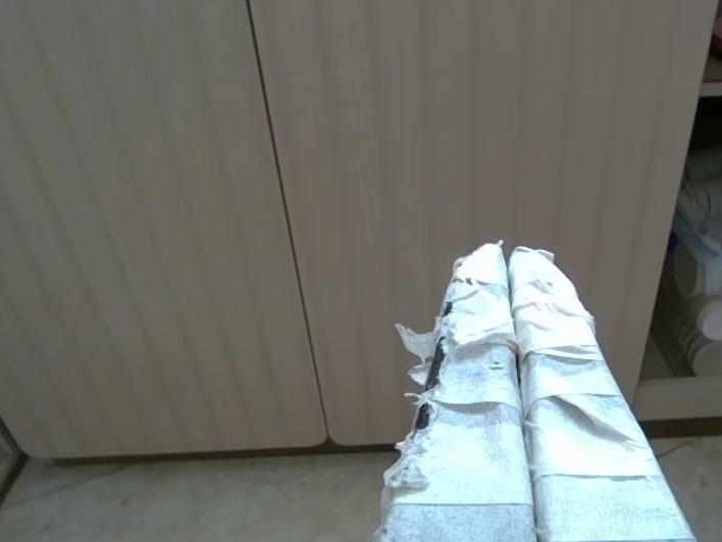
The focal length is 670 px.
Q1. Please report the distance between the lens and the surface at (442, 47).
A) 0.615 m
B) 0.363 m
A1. A) 0.615 m

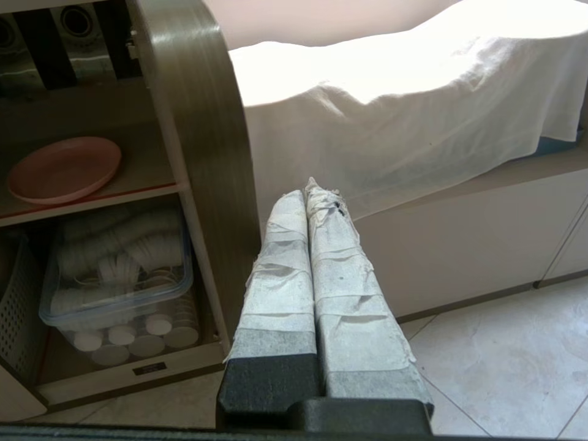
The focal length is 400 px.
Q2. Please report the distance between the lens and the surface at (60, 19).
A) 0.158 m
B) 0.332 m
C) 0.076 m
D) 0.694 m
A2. D) 0.694 m

